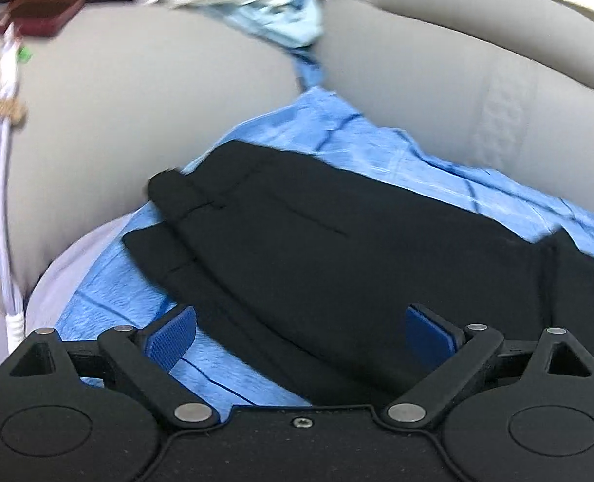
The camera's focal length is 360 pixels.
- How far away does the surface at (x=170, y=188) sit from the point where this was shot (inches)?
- About 9.8 inches.
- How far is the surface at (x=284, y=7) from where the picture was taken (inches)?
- About 22.6 inches.
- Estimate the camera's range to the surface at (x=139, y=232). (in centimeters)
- About 22.5 centimeters.
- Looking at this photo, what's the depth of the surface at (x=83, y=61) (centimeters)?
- About 24.8 centimeters.
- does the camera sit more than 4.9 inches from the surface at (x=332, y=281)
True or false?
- True.
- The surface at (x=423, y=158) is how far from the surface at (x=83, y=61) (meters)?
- About 0.473 meters.
